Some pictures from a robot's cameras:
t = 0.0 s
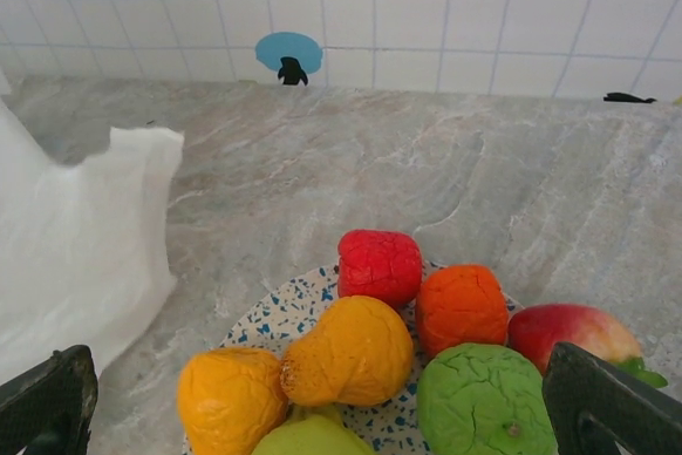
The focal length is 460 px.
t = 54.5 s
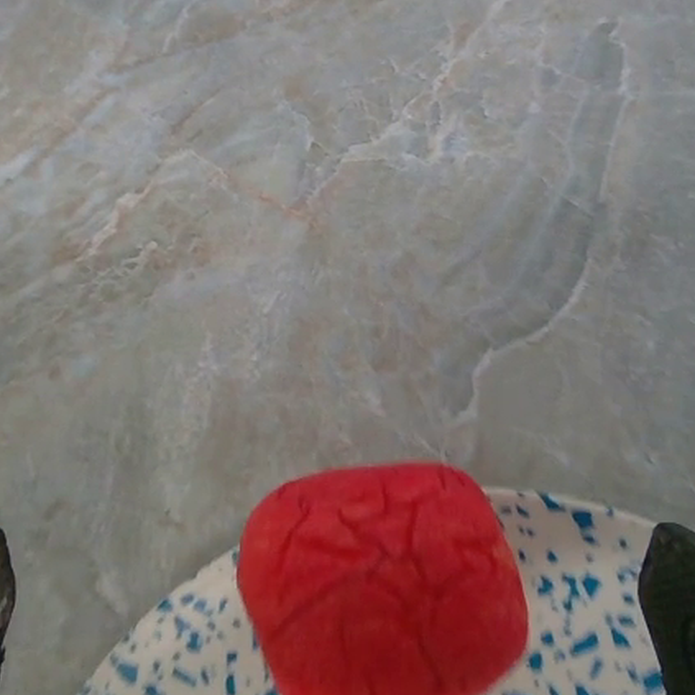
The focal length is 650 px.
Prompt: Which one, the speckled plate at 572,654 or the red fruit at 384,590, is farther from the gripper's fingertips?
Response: the speckled plate

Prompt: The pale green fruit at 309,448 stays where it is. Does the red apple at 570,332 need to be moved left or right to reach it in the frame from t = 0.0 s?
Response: left

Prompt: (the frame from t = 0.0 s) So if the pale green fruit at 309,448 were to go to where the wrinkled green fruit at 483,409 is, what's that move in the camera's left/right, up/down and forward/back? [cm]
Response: right 8.3 centimetres / up 2.0 centimetres / back 0.3 centimetres

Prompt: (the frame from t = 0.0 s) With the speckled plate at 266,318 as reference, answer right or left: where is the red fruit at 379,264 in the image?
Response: right

